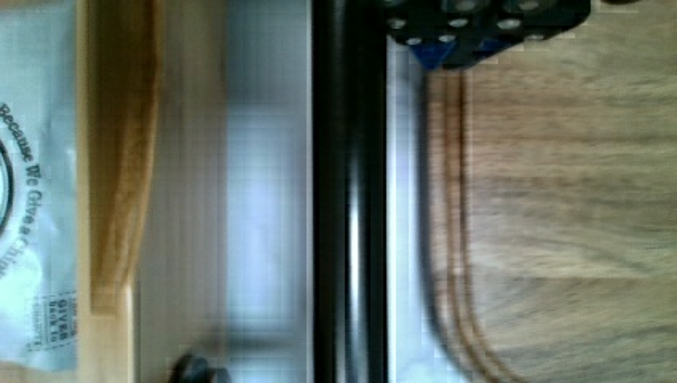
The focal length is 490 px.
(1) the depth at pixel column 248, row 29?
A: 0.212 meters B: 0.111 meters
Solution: A
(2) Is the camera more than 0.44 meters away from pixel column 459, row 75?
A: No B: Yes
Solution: A
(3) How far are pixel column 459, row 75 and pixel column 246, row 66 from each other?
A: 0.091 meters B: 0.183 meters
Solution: A
